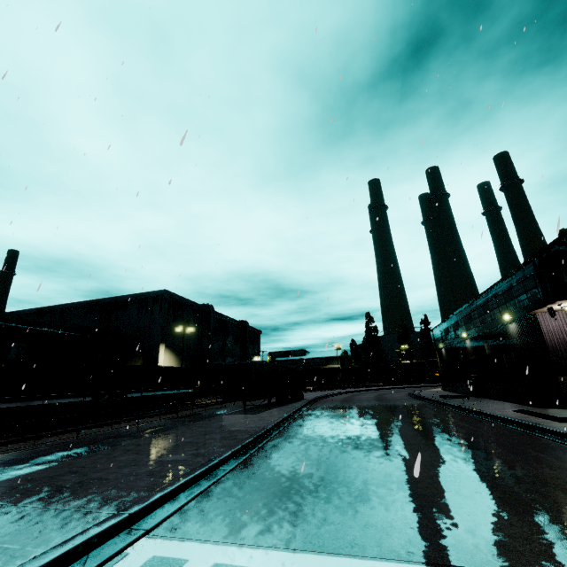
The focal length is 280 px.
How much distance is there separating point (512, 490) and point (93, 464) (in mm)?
11250

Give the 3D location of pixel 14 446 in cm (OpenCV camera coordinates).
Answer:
(-1175, 714, 1239)

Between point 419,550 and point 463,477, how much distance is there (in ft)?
12.4

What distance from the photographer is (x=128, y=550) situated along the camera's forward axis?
4.58 metres

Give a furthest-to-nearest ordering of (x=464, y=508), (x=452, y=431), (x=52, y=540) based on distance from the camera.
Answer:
(x=452, y=431) > (x=464, y=508) > (x=52, y=540)

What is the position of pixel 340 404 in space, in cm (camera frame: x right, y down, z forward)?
(559, 1182, 2772)

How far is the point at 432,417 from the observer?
54.7 feet

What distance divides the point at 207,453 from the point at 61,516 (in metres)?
4.76

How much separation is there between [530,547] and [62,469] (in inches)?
442

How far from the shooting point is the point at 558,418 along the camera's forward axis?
12.0m

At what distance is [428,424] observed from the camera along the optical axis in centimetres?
1445

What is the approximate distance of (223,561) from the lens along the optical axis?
4.19 meters

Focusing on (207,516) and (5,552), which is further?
(207,516)

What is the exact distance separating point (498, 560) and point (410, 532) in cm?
121

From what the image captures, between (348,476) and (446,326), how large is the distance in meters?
30.6

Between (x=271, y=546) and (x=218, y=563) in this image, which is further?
(x=271, y=546)

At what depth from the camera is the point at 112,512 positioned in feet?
17.5

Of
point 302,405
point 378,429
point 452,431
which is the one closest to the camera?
point 452,431

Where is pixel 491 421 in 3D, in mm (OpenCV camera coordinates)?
(10488, 6955, 14312)

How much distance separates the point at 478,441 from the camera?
10516 mm

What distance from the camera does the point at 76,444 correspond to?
521 inches

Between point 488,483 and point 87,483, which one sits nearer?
point 488,483

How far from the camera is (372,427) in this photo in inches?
569
